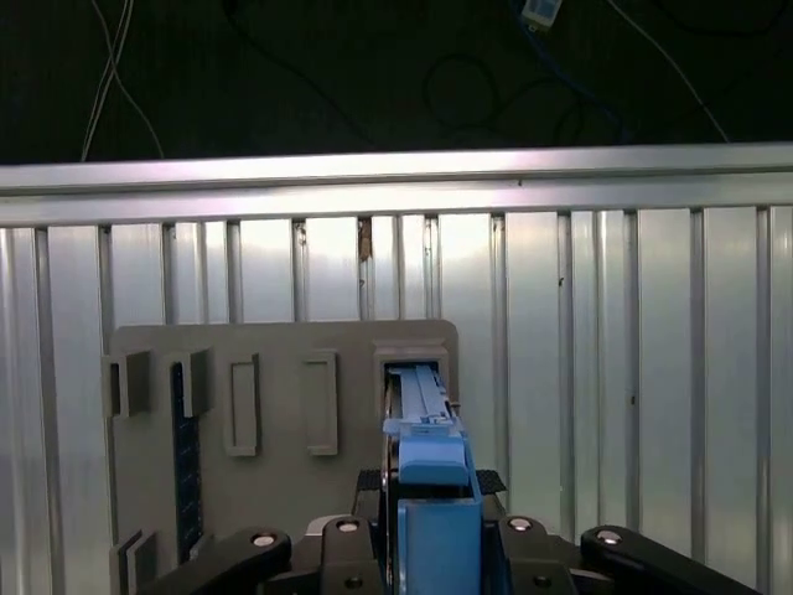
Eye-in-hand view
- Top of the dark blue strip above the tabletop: 3.1 centimetres
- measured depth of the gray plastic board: 29.2 centimetres
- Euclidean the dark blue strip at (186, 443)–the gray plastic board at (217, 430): 2.0 centimetres
